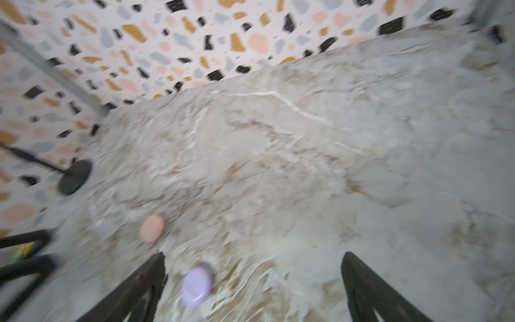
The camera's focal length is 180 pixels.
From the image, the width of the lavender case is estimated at 4.9 centimetres.
